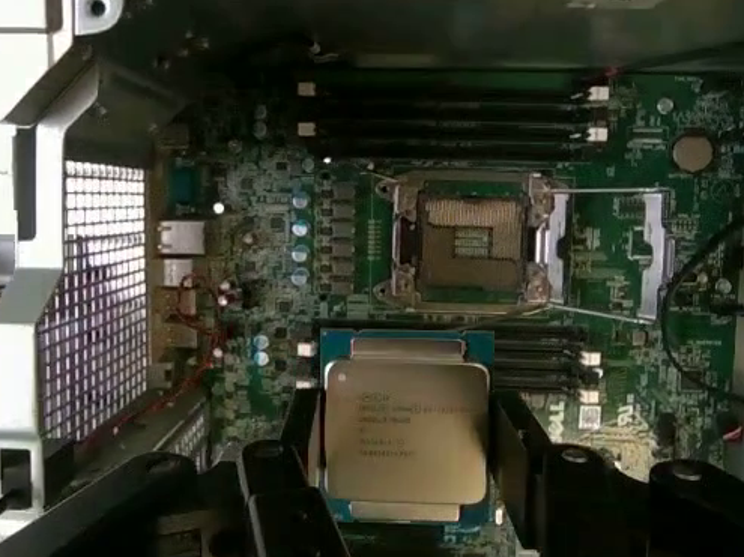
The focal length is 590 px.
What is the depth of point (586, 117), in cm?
30.4
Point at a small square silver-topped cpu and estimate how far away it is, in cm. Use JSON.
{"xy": [408, 422], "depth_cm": 13.6}
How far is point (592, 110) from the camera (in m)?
0.301
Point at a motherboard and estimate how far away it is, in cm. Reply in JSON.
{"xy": [343, 204], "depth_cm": 32.3}
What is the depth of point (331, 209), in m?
0.328
